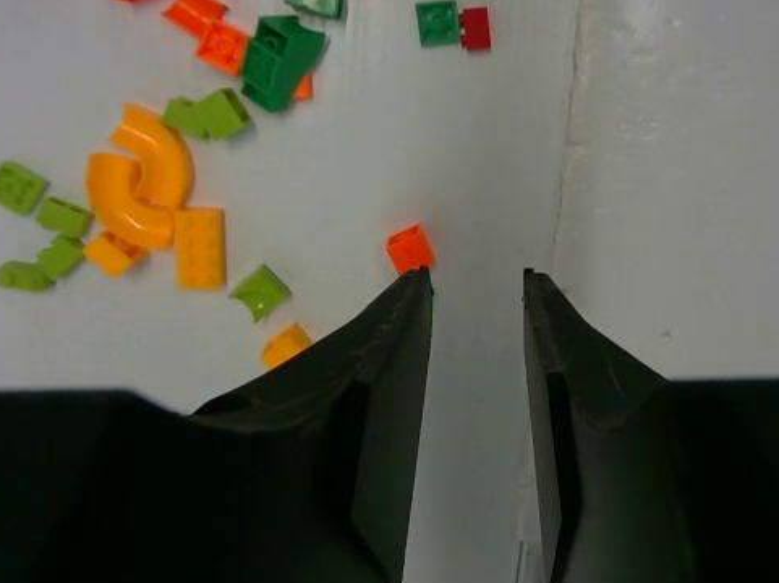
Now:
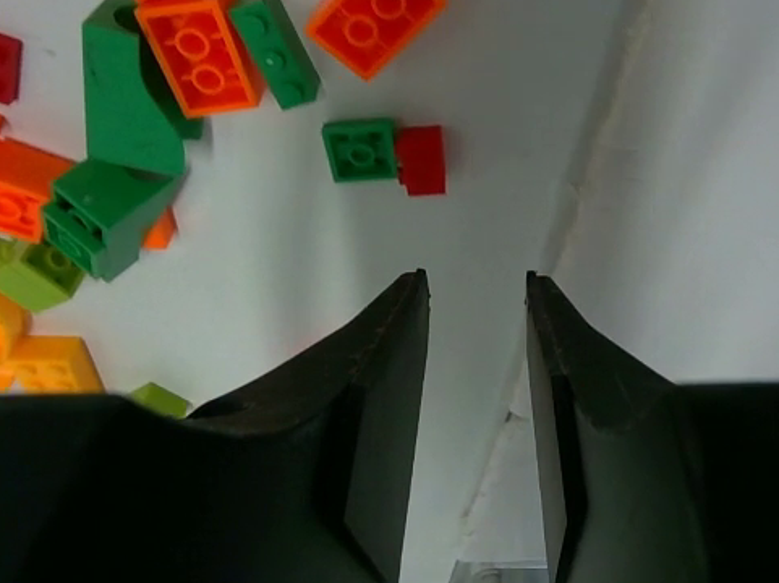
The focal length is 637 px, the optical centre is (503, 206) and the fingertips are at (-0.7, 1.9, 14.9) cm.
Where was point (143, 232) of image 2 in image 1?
[297, 79]
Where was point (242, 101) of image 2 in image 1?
out of view
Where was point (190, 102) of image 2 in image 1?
out of view
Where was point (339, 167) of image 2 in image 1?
[424, 32]
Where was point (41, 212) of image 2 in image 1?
[245, 46]
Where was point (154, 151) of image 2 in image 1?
out of view
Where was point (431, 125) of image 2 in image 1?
[481, 7]
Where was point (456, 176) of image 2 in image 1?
[497, 41]
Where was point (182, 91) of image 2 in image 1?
out of view
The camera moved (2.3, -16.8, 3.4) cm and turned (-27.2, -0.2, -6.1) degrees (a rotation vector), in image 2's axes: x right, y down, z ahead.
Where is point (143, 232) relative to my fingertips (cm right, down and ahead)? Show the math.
In image 1: (297, 79)
Lens distortion: small
Corrected for the turn = (297, 79) rotated by (27.2, 0.2, 6.1) degrees = (283, -330)
Parallax in y = -330 − 232 = -562 px
Pixels from centre = -330 − 206 = -536 px
Depth = (focal length × move down − pixels from centre × move ahead) ÷ parallax = (637 × (-16.8) − (-536) × 3.4) ÷ (-562) = (-10701.6 − (-1822.4)) ÷ (-562) = -8879.2 ÷ (-562) = 15.8 cm
Right of the camera = (x − centre x) × depth ÷ focal length = (143 − 503) × 15.8 ÷ 637 = -8.9 cm
Down from the camera = (y − centre y) × depth ÷ focal length = (232 − 206) × 15.8 ÷ 637 = 0.6 cm
From the fingertips = (right, down, depth) − fingertips = (-8.9, 0.6, 15.8) − (-0.7, 1.9, 14.9) = (-8.2, -1.3, 0.9) cm
Would the fingertips close on that exact spot? no
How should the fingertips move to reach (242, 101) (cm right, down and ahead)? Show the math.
In image 1: out of view, so can't triangulate
Depth ≈ 13.4 cm
Right of the camera = (x − centre x) × depth ÷ focal length = (242 − 503) × 13.4 ÷ 637 = -5.5 cm
Down from the camera = (y − centre y) × depth ÷ focal length = (101 − 206) × 13.4 ÷ 637 = -2.2 cm
From the fingertips = (right, down, depth) − fingertips = (-5.5, -2.2, 13.4) − (-0.7, 1.9, 14.9) = (-4.8, -4.1, -1.5) cm
Would the fingertips close on that exact spot? no
